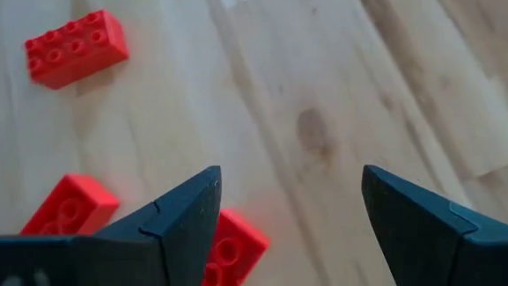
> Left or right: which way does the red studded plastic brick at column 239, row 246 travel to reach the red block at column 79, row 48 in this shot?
left
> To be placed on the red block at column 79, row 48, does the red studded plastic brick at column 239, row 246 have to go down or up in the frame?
up
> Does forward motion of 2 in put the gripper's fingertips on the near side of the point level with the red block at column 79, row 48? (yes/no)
yes
